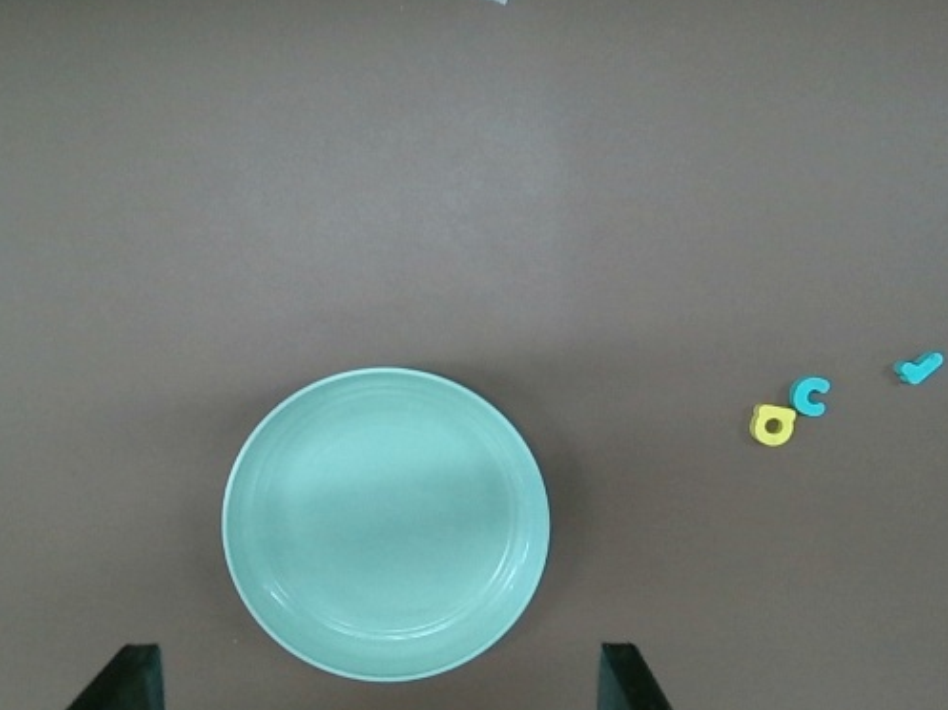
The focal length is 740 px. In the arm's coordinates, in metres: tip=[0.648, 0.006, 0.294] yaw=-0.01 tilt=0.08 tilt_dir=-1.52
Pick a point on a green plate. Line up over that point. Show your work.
Green plate: at (388, 529)
Where the gripper would land: (410, 404)
Gap right in the image ≈ -0.016 m
Gap up in the image ≈ -0.080 m
Image right, in the arm's axes = (cos(yaw), sin(yaw)) = (cos(-0.01), sin(-0.01)) = (1.000, -0.010)
Image up, in the arm's axes = (-sin(yaw), cos(yaw)) = (0.010, 1.000)
Move = gap right × image right + gap up × image up = -0.016 × (1.000, -0.010) + (-0.080) × (0.010, 1.000) = (-0.017, -0.080) m
Goal = tip + move = (0.648, 0.006) + (-0.017, -0.080) = (0.631, -0.074) m
Length of the move = √((-0.017)² + (-0.080)²) = 0.082 m
Already lined up (within 0.02 m)? 0.082 ≥ 0.02, so no
